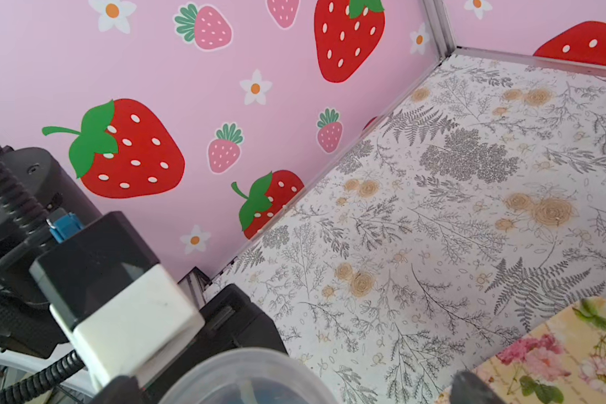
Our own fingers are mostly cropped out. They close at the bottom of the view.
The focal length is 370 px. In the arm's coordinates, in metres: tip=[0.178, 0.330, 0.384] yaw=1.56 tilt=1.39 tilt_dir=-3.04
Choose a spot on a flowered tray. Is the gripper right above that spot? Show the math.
Flowered tray: pixel (590, 376)
Where the gripper would land: below the picture
Error right in the picture ≈ 0.126 m
Error up in the picture ≈ 0.132 m
Picture right, in the arm's axes = (cos(yaw), sin(yaw)) = (cos(1.56), sin(1.56)) = (0.011, 1.000)
Picture up, in the arm's axes = (-sin(yaw), cos(yaw)) = (-1.000, 0.011)
Move = error right × picture right + error up × picture up = 0.126 × (0.011, 1.000) + 0.132 × (-1.000, 0.011) = (-0.131, 0.127) m
Target = tip + move = (0.178, 0.330) + (-0.131, 0.127) = (0.047, 0.457) m
Length of the move = √((-0.131)² + 0.127²) = 0.182 m
Lined up (within 0.02 m)? 0.182 ≥ 0.02, so no
